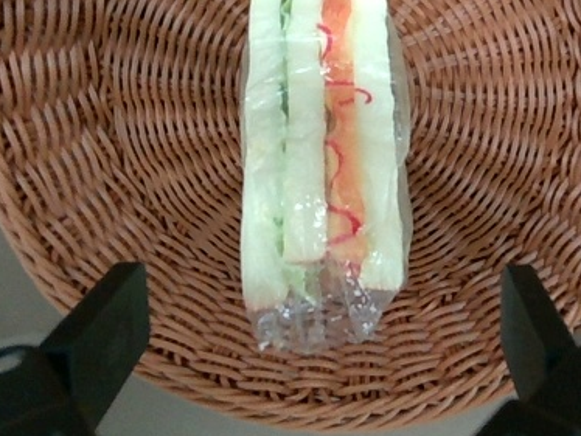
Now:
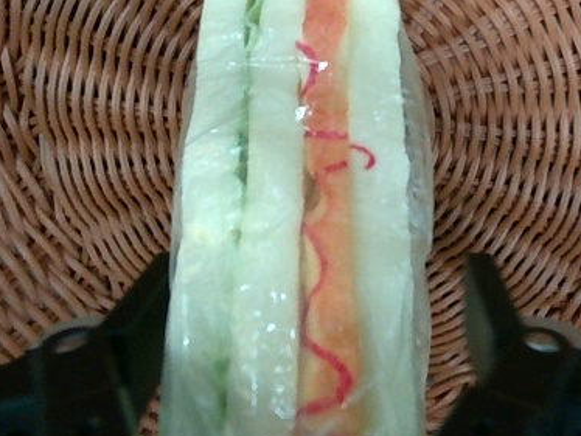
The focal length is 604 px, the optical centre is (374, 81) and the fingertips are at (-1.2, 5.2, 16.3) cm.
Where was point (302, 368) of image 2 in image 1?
[329, 219]
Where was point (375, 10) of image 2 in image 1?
[370, 2]
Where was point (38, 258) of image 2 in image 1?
[114, 201]
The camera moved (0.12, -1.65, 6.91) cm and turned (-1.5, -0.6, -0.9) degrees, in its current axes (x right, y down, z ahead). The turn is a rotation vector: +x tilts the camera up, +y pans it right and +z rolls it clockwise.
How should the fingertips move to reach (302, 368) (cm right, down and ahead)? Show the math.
In image 1: (329, 219)
Lens distortion: small
Corrected for the turn = (329, 219) rotated by (1.5, 0.6, 0.9) degrees = (334, 202)
Parallax in y = 202 − 368 = -166 px
Pixels from centre = 202 − 81 = 121 px
Depth = (focal length × move down − pixels from centre × move ahead) ÷ parallax = (604 × (-1.65) − 121 × 6.91) ÷ (-166) = (-996.6 − 836.11) ÷ (-166) = -1832.71 ÷ (-166) = 11.0 cm
Right of the camera = (x − centre x) × depth ÷ focal length = (302 − 374) × 11.0 ÷ 604 = -1.3 cm
Down from the camera = (y − centre y) × depth ÷ focal length = (368 − 81) × 11.0 ÷ 604 = 5.2 cm
Offset = (right, down, depth) − fingertips = (-1.3, 5.2, 11.0) − (-1.2, 5.2, 16.3) = (-0.1, 0.0, -5.3) cm
Between the fingers? no
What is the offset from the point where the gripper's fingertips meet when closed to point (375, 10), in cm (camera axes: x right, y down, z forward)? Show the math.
In image 1: (370, 2)
Lens distortion: small
Corrected for the turn = (370, 2) rotated by (1.5, 0.6, 0.9) degrees = (378, -14)
Parallax in y = -14 − 10 = -24 px
Pixels from centre = -14 − 81 = -95 px
Depth = (focal length × move down − pixels from centre × move ahead) ÷ parallax = (604 × (-1.65) − (-95) × 6.91) ÷ (-24) = (-996.6 − (-656.45)) ÷ (-24) = -340.15 ÷ (-24) = 14.2 cm
Right of the camera = (x − centre x) × depth ÷ focal length = (375 − 374) × 14.2 ÷ 604 = 0.0 cm
Down from the camera = (y − centre y) × depth ÷ focal length = (10 − 81) × 14.2 ÷ 604 = -1.7 cm
Offset = (right, down, depth) − fingertips = (0.0, -1.7, 14.2) − (-1.2, 5.2, 16.3) = (1.2, -6.9, -2.1) cm
Between the fingers? no
